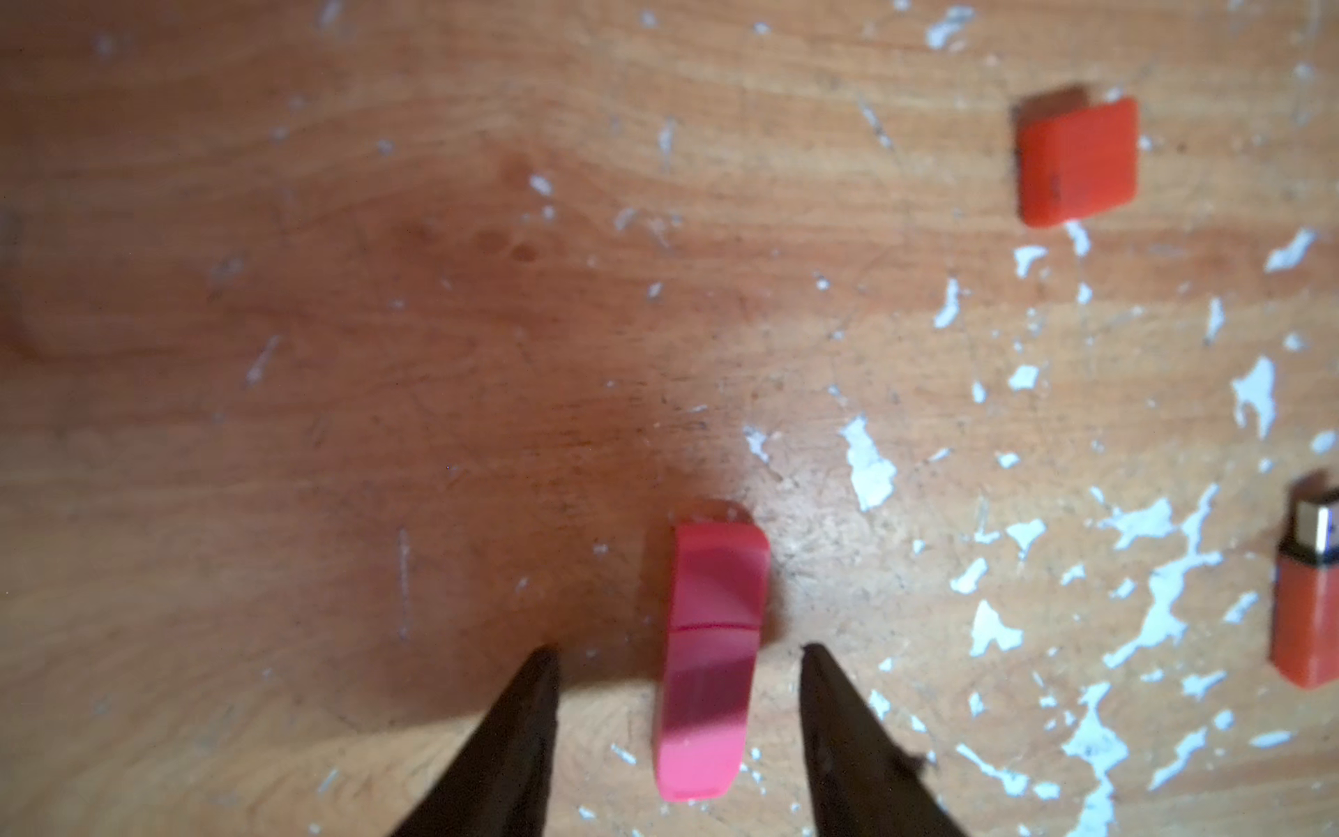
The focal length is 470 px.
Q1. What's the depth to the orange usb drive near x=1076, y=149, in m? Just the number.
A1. 0.081

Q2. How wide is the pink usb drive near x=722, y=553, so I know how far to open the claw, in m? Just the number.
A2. 0.018

